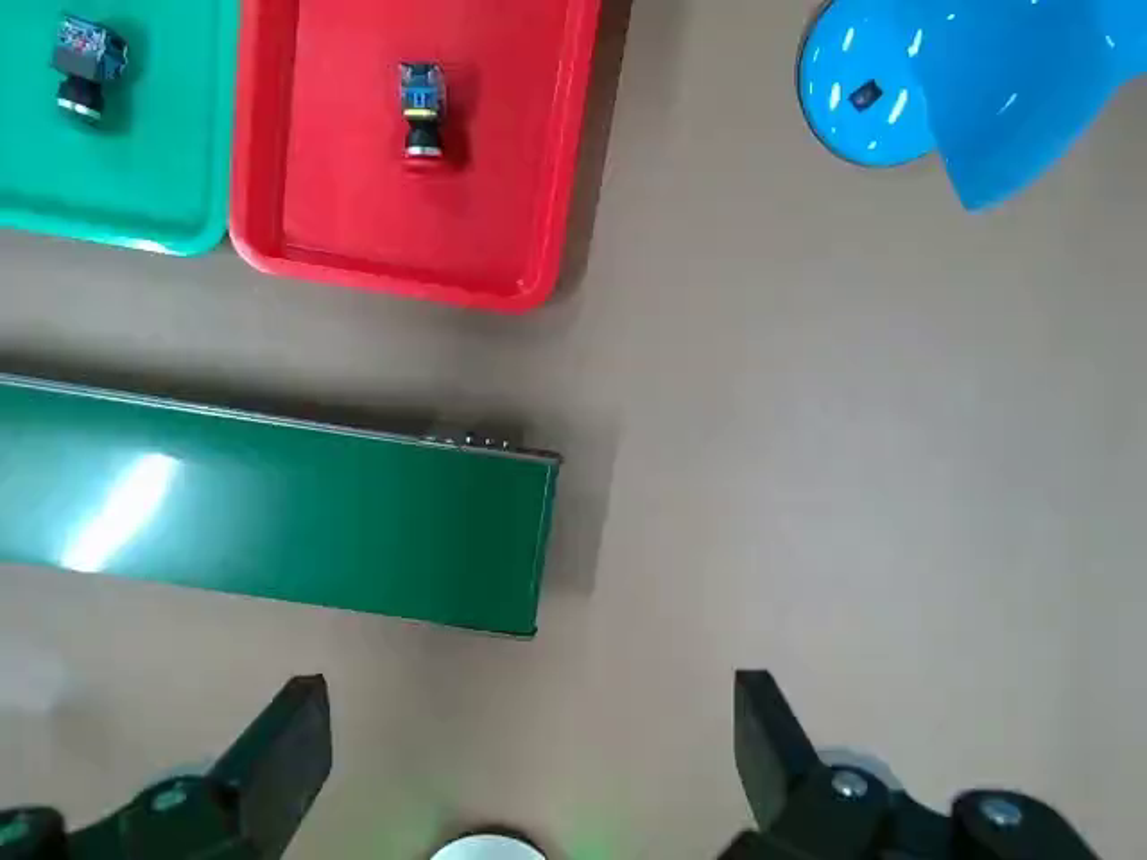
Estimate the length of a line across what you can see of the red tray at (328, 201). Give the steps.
Physical span ≈ 26.0 cm
Edge pixels: (237, 138), (575, 157)
Span in the image = √((575 - 237)² + (157 - 138)²) = 339 px
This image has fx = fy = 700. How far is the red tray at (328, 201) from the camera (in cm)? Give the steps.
Depth = focal length × physical span / span in the image = 700 × 26.0 / 339 = 53.7 cm
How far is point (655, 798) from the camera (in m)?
0.70
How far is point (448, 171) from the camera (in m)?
0.56
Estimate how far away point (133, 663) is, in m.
0.66
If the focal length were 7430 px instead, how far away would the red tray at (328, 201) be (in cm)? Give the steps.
Depth = focal length × physical span / span in the image = 7430 × 26.0 / 339 = 569.9 cm
